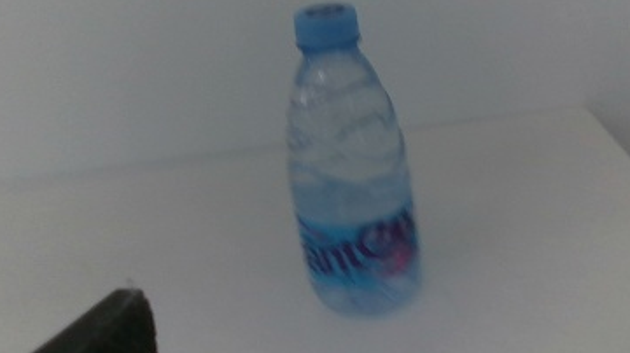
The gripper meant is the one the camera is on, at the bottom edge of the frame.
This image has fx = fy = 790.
The sideways correction needed to align the end effector with the blue cap is 0.8 inches left.
The blue cap has a depth from the camera of 14.8 inches.
Compared with the fingertips, the bottle sits off to the side by 0.4 inches left.
Along where the gripper points, the separation between its tips and the bottle is 10.4 inches.
